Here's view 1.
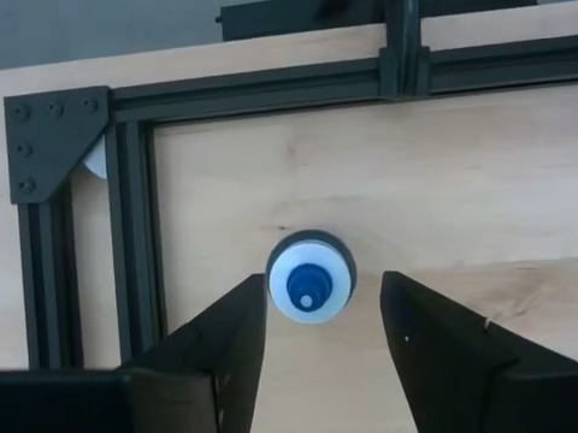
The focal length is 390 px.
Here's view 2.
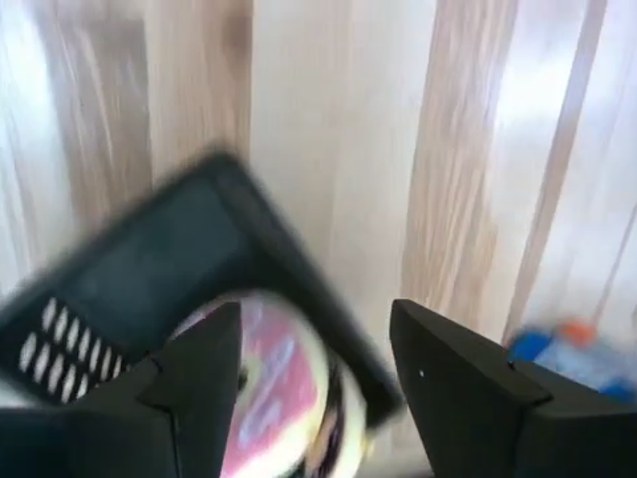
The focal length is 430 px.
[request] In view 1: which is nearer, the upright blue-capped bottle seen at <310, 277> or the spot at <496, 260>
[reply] upright blue-capped bottle seen at <310, 277>
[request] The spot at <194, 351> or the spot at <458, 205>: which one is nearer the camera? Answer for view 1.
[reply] spot at <194, 351>
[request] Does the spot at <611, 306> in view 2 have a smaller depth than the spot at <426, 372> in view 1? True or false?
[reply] False.
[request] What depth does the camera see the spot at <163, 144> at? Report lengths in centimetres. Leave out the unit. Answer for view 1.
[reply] 23.3
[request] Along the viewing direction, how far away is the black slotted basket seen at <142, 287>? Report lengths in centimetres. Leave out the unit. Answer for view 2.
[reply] 19.5
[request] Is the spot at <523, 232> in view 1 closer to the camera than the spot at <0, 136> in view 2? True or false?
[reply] False.
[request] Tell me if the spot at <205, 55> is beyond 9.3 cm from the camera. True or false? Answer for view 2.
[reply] True.
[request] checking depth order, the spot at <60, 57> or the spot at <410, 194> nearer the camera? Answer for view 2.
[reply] spot at <60, 57>
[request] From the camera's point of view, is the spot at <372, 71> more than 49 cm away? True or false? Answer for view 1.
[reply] False.
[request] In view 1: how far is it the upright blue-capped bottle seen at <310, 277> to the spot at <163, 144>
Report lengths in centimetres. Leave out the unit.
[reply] 14.9
